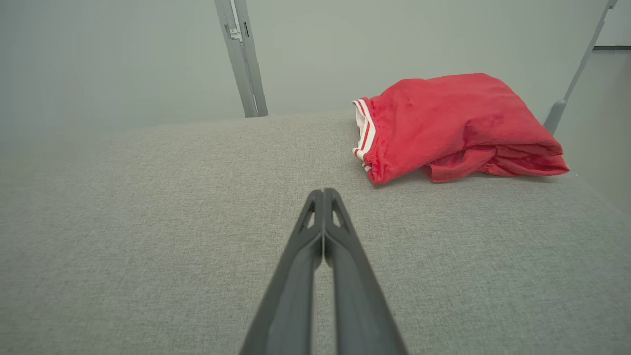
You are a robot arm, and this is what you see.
Operator: Planning a pinch grasp on the garment: how wide is it?
Robot: 18.5 centimetres
